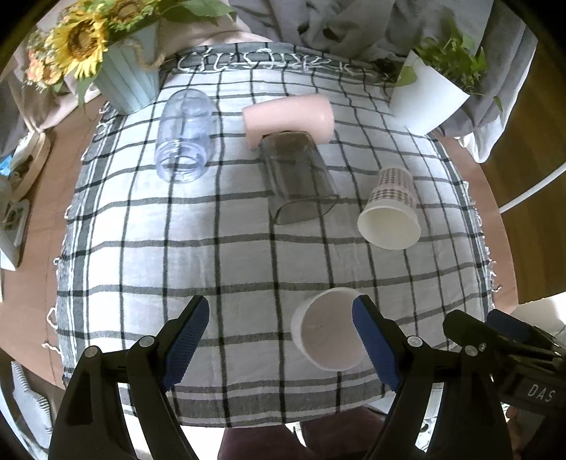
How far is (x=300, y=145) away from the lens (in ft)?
0.724

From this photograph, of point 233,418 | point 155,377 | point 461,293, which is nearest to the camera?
point 155,377

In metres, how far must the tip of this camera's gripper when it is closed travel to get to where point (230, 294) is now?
0.103

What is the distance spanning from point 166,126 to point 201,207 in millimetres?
109

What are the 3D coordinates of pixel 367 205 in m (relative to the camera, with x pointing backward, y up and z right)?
(-0.224, 0.039, 0.095)

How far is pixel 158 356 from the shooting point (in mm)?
61

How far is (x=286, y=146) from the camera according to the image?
21.7 cm

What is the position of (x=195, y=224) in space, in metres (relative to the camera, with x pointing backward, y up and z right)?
(-0.235, 0.018, -0.097)

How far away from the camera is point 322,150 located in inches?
11.53

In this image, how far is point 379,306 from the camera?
0.759ft

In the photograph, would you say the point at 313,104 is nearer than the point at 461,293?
Yes

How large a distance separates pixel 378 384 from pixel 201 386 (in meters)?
0.203

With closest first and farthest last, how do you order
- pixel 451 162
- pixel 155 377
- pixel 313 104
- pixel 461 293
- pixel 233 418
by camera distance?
1. pixel 155 377
2. pixel 233 418
3. pixel 313 104
4. pixel 461 293
5. pixel 451 162

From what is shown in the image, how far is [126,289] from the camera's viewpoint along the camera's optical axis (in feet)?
0.654

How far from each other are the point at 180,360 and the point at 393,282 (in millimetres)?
252

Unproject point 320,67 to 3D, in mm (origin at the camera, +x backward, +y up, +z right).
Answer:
(-362, 382, 89)

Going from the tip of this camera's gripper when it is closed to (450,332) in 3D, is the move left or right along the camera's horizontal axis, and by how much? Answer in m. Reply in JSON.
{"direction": "right", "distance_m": 0.110}

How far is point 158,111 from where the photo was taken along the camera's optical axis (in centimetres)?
28.6

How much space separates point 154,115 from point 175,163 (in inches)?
5.39

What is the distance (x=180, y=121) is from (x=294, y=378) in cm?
31.2

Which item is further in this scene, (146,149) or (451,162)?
(451,162)

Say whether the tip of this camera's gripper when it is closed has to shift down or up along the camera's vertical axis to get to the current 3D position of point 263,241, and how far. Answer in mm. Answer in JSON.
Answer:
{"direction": "up", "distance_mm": 33}

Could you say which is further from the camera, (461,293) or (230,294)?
(461,293)

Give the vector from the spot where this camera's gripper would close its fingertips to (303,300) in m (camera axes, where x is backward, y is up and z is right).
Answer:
(-0.094, -0.029, 0.025)

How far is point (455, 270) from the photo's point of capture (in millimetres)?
263

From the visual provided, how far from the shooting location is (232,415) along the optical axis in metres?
0.173
